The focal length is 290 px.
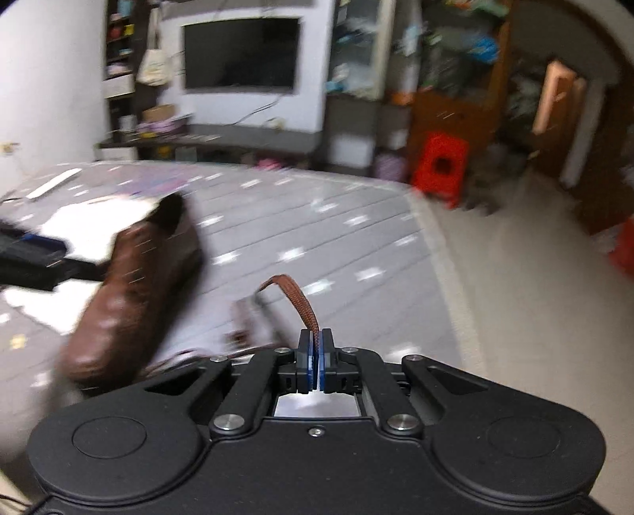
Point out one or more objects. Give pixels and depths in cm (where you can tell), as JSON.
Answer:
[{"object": "shoe", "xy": [135, 293], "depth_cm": 22.6}, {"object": "shoelace", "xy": [301, 305]}]

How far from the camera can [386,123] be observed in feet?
6.602

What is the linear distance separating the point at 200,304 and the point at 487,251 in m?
1.826

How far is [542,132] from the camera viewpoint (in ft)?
10.289

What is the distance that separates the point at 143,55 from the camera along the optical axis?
168.5cm

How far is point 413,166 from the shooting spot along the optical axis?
2053 millimetres

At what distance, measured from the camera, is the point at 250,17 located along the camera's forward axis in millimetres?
1624

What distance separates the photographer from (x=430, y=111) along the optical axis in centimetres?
188.2

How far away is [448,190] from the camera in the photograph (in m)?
1.947

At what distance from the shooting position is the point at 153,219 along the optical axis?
318mm

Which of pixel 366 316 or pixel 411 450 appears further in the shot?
pixel 366 316

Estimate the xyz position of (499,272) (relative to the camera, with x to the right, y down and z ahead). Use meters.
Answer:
(1.078, 0.051, 1.505)

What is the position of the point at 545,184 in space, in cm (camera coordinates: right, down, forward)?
(333.0, -116.7, 324.8)

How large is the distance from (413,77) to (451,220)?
3.556 ft

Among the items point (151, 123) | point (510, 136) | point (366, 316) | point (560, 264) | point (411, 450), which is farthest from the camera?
point (510, 136)

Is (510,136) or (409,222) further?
(510,136)

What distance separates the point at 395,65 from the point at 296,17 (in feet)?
2.695

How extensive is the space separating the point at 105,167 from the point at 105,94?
7.030ft
